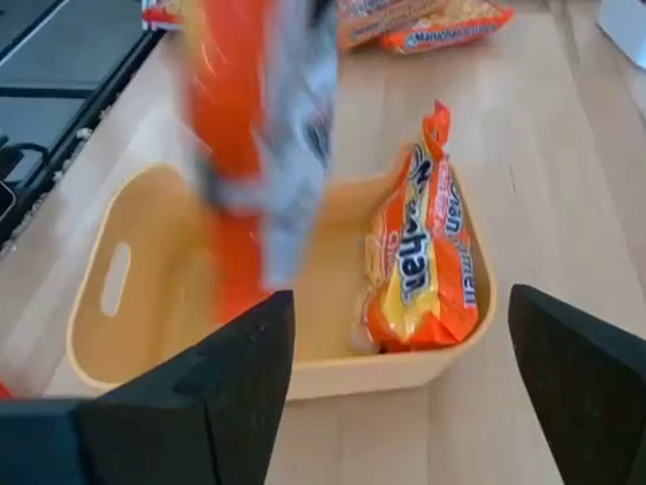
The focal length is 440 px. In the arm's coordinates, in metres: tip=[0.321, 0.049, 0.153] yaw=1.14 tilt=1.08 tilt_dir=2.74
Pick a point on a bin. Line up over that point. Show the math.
Bin: at (128, 297)
Spot straight below the gripper: (394, 479)
Gap right in the picture ~ -0.142 m
Gap up in the picture ~ 0.078 m
Picture right, in the arm's axes = (cos(yaw), sin(yaw)) = (cos(1.14), sin(1.14)) = (0.418, 0.909)
Picture up, in the arm's axes = (-sin(yaw), cos(yaw)) = (-0.909, 0.418)
Move = gap right * picture right + gap up * picture up = -0.142 * (0.418, 0.909) + 0.078 * (-0.909, 0.418) = (-0.130, -0.096) m
Target = tip + move = (0.321, 0.049) + (-0.130, -0.096) = (0.191, -0.047) m
Length of the move = sqrt((-0.130)**2 + (-0.096)**2) = 0.162 m
Lined up before moving (within 0.02 m)? 0.162 >= 0.02, so no
